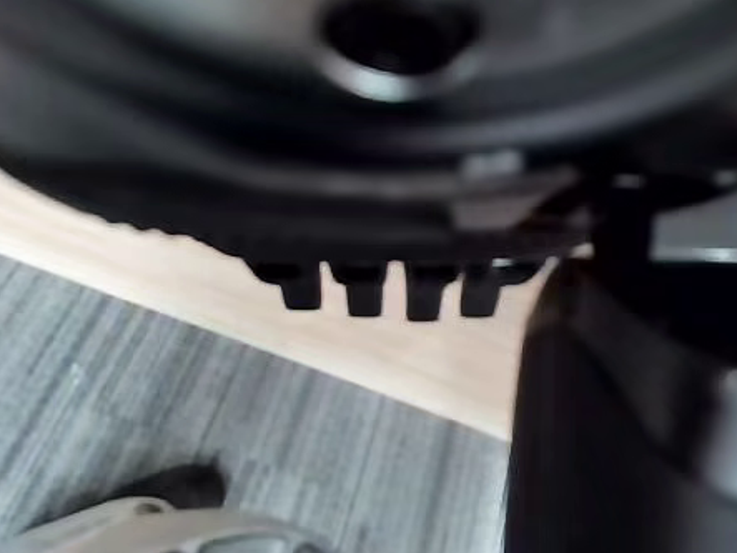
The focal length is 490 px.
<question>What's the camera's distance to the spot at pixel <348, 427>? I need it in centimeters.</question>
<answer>56.3cm</answer>
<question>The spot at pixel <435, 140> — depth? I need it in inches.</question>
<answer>1.9in</answer>
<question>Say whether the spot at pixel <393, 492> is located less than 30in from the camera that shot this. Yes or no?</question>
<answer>yes</answer>
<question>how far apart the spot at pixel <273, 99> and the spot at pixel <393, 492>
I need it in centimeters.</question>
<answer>56.6cm</answer>
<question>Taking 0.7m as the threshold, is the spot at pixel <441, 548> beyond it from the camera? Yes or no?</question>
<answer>no</answer>
